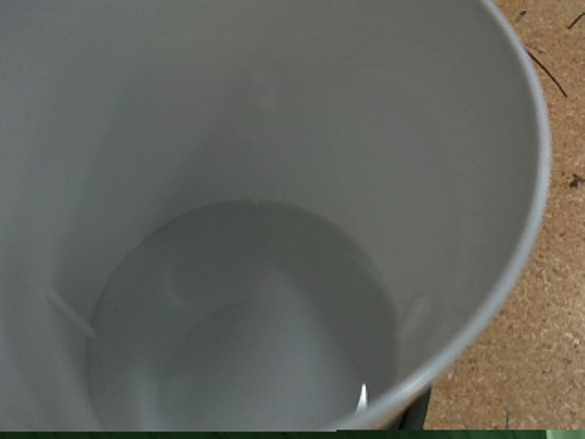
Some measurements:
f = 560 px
Identify the one closer to the camera: the point at (474,410) or the point at (538,26).
A) the point at (474,410)
B) the point at (538,26)
Answer: A
Identify the one closer to the camera: the point at (554,42) or the point at (565,311).
A) the point at (565,311)
B) the point at (554,42)
Answer: A
Report the depth value at the point at (496,366).
A) 183 mm
B) 118 mm
C) 76 mm
Answer: A
what depth is the point at (538,368) at
A) 121 mm
B) 182 mm
Answer: B
Find the distance between the point at (538,368) and the point at (565,311).
Answer: 24 mm
The point at (527,410) is how far from the camera?
A) 373 mm
B) 798 mm
C) 81 mm
D) 174 mm
Answer: D
